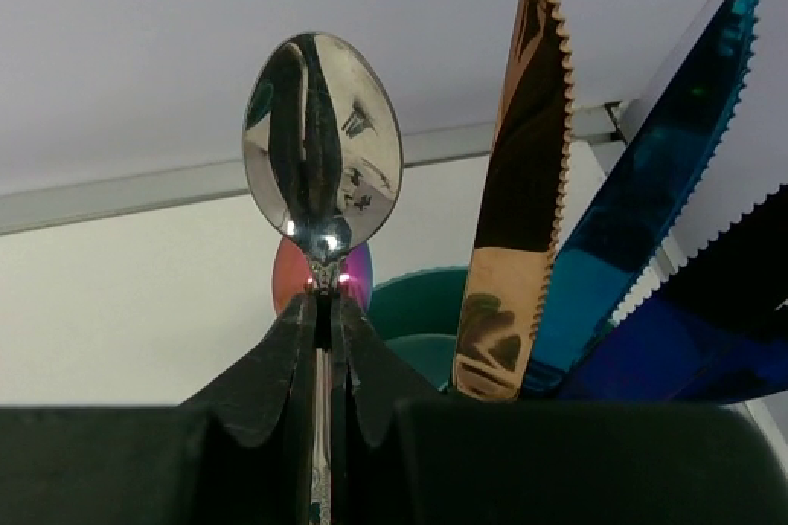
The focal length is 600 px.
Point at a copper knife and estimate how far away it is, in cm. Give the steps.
Position in the image: (518, 199)
Opposite edges: (487, 175), (564, 189)
Size in pixels = √((564 - 487)² + (189 - 175)²) = 78 px
Actual size ≈ 1.6 cm
Distance = focal length · actual size / size in pixels = 600 · 1.6 / 78 = 12.3 cm
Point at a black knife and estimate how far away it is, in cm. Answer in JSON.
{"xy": [770, 258], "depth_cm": 12.2}
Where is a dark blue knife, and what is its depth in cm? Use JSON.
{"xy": [694, 336], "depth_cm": 13.6}
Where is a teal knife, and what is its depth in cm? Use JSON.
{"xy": [648, 199], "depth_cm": 13.1}
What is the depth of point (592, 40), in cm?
34.4
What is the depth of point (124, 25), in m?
0.265
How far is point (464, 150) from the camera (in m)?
0.377
